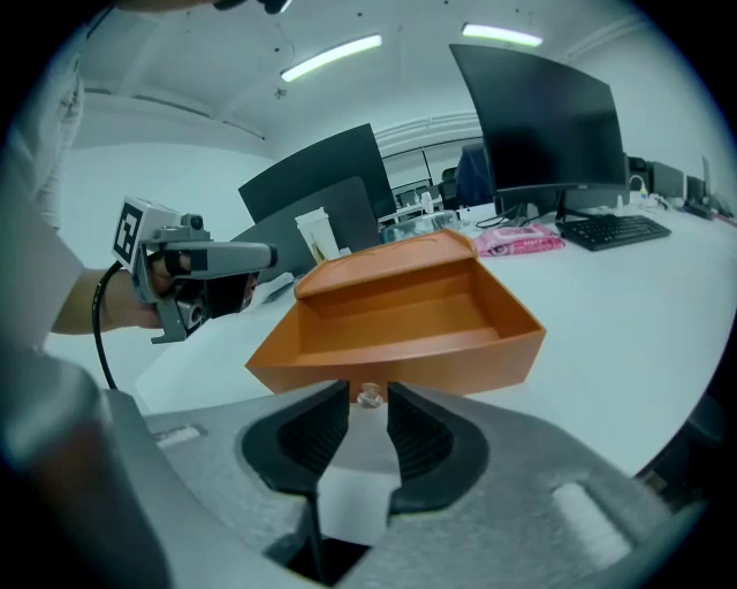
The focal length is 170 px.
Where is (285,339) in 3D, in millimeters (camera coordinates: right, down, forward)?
(-113, 64, 215)

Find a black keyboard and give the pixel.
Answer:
(610,229)

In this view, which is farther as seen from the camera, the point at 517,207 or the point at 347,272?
the point at 517,207

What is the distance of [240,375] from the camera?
0.226 metres

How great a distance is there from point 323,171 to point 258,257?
639mm

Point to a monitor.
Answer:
[541,125]

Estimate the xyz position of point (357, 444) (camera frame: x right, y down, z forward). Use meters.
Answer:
(-0.010, 0.124, 0.113)

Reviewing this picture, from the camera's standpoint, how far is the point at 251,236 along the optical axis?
0.583 meters

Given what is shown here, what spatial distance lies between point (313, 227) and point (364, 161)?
1.246 feet

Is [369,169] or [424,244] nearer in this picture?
[424,244]

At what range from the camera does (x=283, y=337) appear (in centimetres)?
21.3

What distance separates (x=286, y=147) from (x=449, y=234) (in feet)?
13.757

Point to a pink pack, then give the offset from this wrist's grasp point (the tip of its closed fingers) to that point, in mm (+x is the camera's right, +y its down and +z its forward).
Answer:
[519, 239], offset (300, -156, 160)

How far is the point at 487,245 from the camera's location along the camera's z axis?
30.9 centimetres

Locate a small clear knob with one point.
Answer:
(370, 396)

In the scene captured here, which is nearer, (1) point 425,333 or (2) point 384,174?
(1) point 425,333

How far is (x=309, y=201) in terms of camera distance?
506mm

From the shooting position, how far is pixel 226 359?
277 mm

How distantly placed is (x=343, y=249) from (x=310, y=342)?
1.309 feet

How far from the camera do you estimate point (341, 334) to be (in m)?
0.238

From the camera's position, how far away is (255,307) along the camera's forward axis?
48.5 cm
